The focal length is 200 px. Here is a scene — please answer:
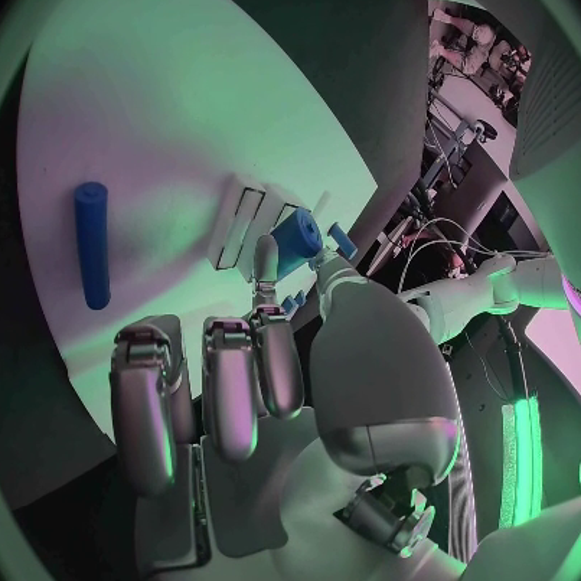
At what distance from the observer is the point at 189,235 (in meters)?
0.110

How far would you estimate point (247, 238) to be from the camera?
0.134 meters

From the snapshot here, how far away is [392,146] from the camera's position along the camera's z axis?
0.244 meters

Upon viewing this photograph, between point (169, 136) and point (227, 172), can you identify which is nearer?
point (169, 136)

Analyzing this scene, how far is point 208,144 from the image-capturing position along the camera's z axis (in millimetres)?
83

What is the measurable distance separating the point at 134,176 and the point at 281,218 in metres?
0.094

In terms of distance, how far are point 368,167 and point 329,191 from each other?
8.9 cm

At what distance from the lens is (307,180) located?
160 millimetres

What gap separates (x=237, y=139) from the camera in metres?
0.092

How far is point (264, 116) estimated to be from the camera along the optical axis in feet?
0.306

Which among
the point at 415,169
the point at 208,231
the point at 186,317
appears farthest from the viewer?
the point at 415,169

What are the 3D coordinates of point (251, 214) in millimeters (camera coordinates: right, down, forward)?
(-25, -40, 121)

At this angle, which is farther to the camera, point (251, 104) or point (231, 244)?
point (231, 244)

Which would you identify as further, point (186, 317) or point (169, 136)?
point (186, 317)

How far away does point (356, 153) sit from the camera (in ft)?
0.603

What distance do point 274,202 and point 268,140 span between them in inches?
1.29

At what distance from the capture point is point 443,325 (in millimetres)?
319

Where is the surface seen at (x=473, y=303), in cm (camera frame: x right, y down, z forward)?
(41.5, 2.0, 32.1)

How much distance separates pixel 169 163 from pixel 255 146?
0.051 metres

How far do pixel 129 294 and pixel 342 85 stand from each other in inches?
7.37

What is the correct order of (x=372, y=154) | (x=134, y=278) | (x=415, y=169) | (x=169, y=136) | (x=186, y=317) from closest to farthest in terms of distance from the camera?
(x=169, y=136) → (x=134, y=278) → (x=186, y=317) → (x=372, y=154) → (x=415, y=169)

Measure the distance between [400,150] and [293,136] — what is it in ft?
0.890

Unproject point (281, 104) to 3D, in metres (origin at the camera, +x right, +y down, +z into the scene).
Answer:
(-0.006, -0.087, 0.095)
